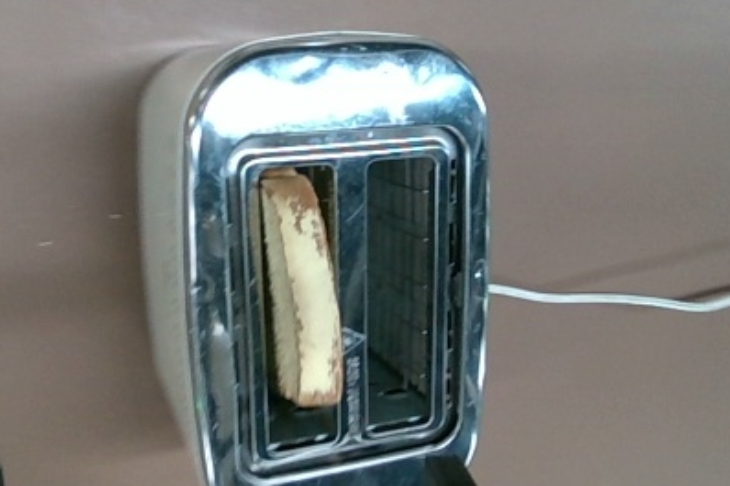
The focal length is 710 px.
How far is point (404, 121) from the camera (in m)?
0.322
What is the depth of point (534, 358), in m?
0.601
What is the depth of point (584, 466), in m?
0.641
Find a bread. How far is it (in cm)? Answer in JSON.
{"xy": [301, 281], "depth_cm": 30.0}
